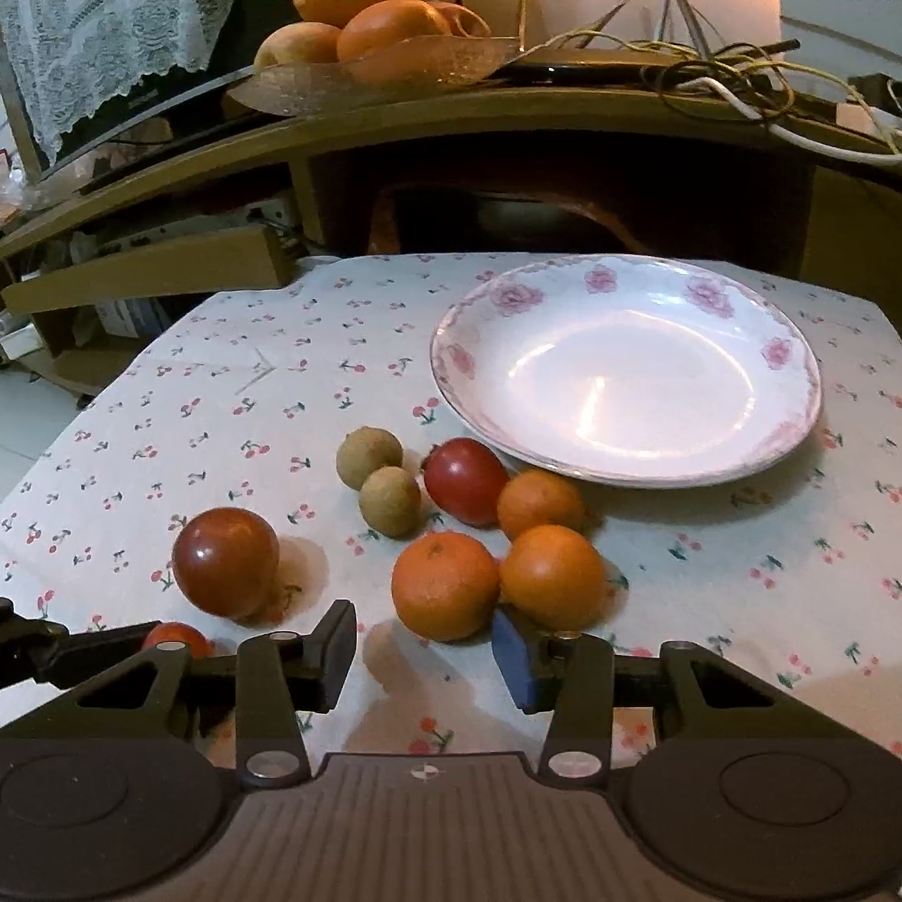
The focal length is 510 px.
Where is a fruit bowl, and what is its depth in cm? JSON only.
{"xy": [429, 64], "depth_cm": 26.0}
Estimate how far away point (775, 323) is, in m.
0.20
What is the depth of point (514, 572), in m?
0.15
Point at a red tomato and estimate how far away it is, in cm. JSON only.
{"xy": [464, 474], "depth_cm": 18.8}
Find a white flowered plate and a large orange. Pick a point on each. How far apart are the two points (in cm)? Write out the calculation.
White flowered plate: pixel (618, 370), depth ~ 23.7 cm
Large orange: pixel (445, 581), depth ~ 15.3 cm
Offset in the image plane ~ 12.3 cm
Depth offset = 23.7 - 15.3 = 8.4 cm
Total distance = sqrt(offset in the image plane**2 + depth offset**2) = sqrt(12.3**2 + 8.4**2) = 14.9 cm
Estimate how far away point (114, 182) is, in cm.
53.3
